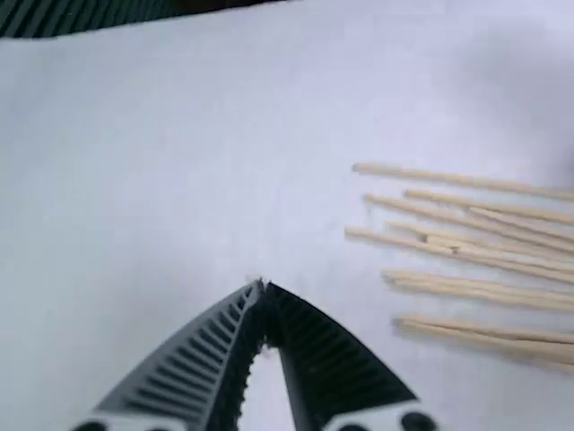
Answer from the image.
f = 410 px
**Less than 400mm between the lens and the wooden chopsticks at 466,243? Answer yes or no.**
Yes.

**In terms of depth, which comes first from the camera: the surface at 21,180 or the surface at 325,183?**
surface at 325,183

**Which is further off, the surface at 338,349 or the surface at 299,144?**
surface at 299,144

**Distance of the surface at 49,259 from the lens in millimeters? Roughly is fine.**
297

